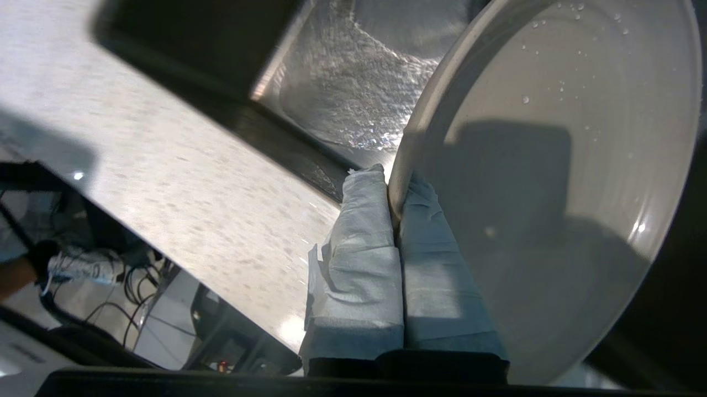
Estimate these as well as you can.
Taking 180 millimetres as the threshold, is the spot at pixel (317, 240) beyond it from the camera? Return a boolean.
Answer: True
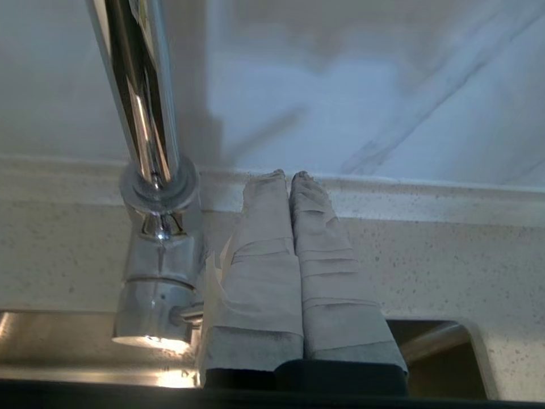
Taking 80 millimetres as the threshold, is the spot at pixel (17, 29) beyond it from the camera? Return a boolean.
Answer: True
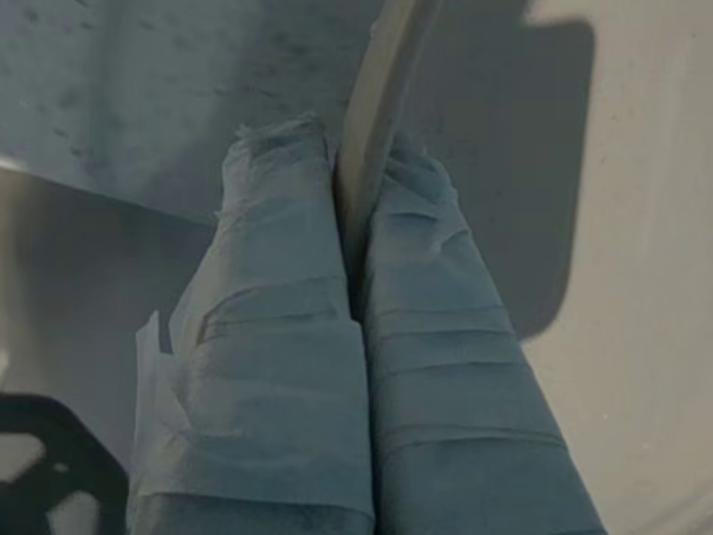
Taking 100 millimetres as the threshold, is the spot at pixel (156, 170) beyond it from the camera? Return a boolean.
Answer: True
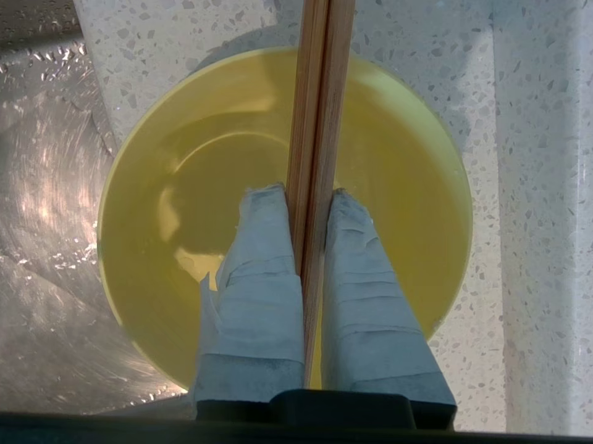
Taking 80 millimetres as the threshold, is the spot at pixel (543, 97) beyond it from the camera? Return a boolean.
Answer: True
